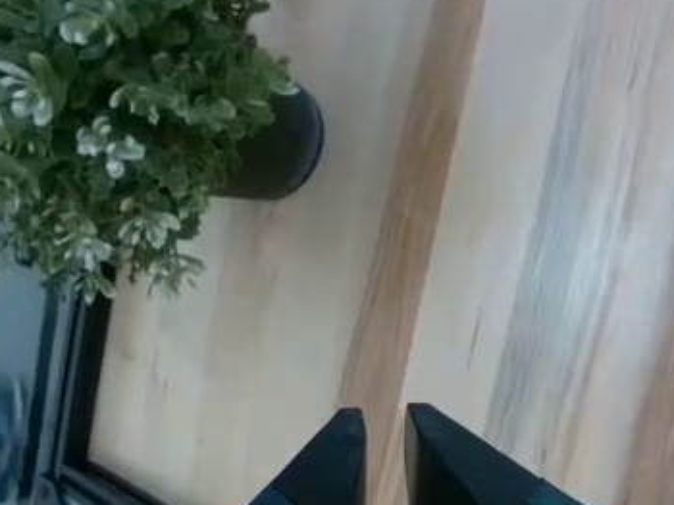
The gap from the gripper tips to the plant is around 15.1cm.
